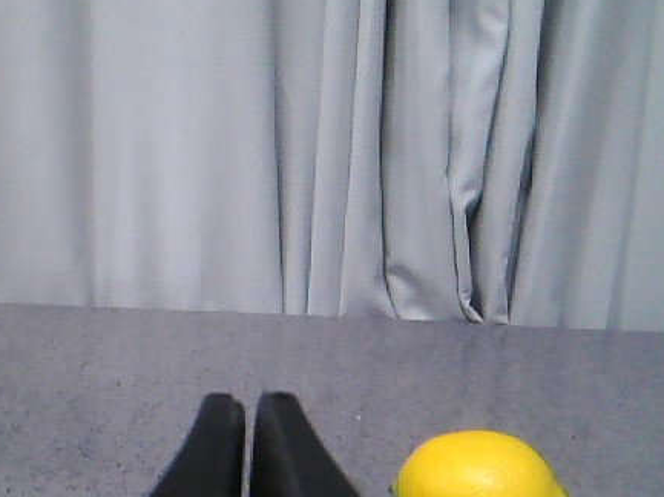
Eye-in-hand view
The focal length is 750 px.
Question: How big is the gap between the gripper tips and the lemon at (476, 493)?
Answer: 32.1 cm

